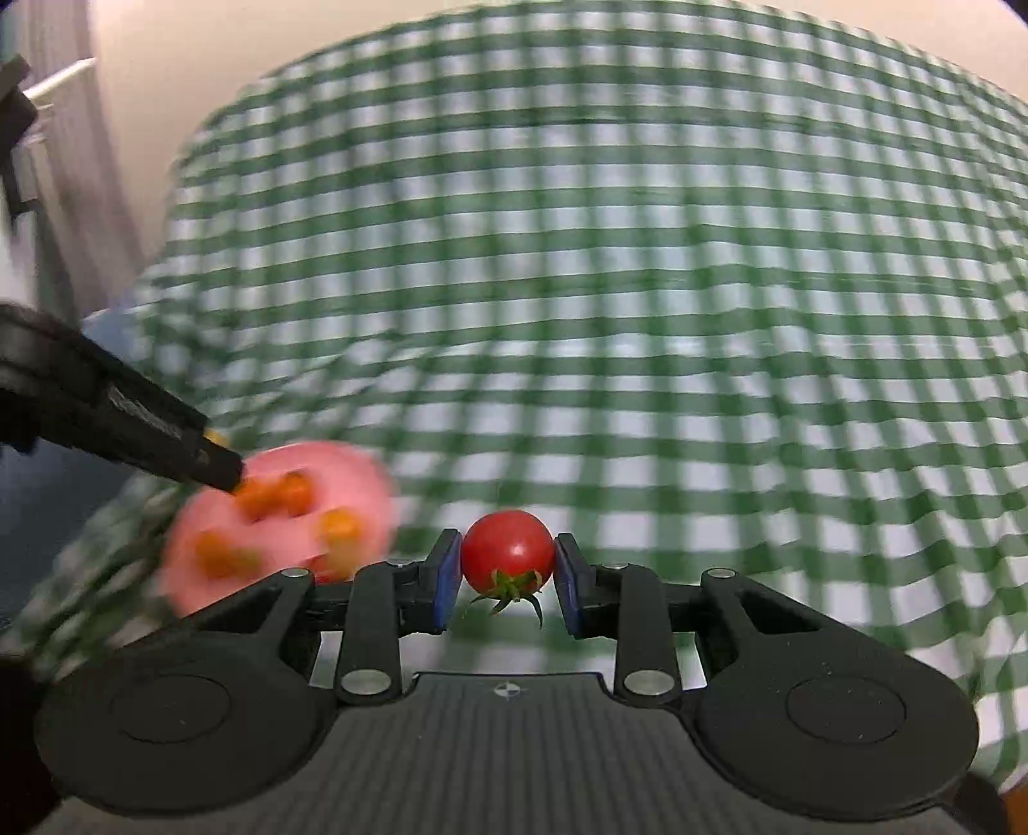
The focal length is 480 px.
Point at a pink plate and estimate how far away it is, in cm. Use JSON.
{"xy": [347, 476], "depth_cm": 38.2}
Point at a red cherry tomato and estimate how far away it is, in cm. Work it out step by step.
Position in the image: (508, 549)
Edge pixels: (505, 605), (509, 510)
Apparent size = sqrt((509 - 505)**2 + (605 - 510)**2) = 95 px
Actual size ~ 2.8 cm
Depth = focal length * actual size / apparent size = 480 * 2.8 / 95 = 14.1 cm
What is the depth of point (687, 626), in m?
0.089
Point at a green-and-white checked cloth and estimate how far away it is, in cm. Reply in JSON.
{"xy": [683, 282], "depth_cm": 49.1}
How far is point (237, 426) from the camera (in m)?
0.470
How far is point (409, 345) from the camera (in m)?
0.558
